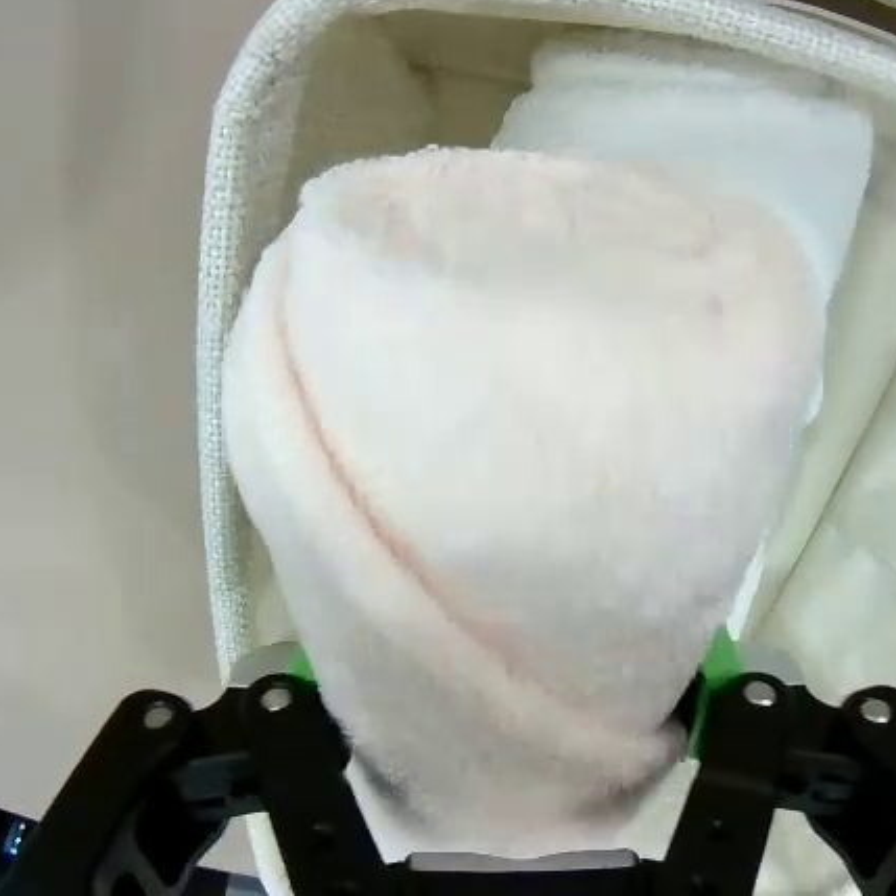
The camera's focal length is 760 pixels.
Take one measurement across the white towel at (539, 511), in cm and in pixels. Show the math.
True size ≈ 7.2 cm
Opposite edges: (225, 411), (740, 576)
Size in the image = √((740 − 225)² + (576 − 411)²) = 541 px
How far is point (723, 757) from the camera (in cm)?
8.8
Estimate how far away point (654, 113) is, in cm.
12.8
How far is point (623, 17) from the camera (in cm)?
9.5
